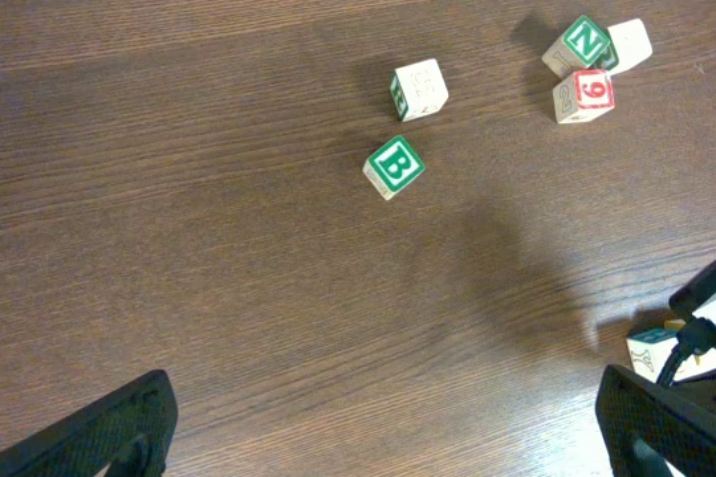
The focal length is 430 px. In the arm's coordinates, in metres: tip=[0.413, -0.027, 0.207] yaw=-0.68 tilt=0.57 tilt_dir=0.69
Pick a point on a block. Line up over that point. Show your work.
Block: at (419, 88)
Where the gripper would land: (349, 317)
Error right in the image ≈ 0.045 m
Error up in the image ≈ 0.160 m
Image right, in the arm's axes = (cos(yaw), sin(yaw)) = (cos(-0.68), sin(-0.68)) = (0.778, -0.629)
Image up, in the arm's axes = (-sin(yaw), cos(yaw)) = (0.629, 0.778)
Move = error right · image right + error up · image up = 0.045 · (0.778, -0.629) + 0.160 · (0.629, 0.778) = (0.136, 0.096) m
Target = tip + move = (0.413, -0.027) + (0.136, 0.096) = (0.549, 0.069) m
Length of the move = √(0.136² + 0.096²) = 0.166 m
Already lined up (within 0.02 m)? 0.166 ≥ 0.02, so no
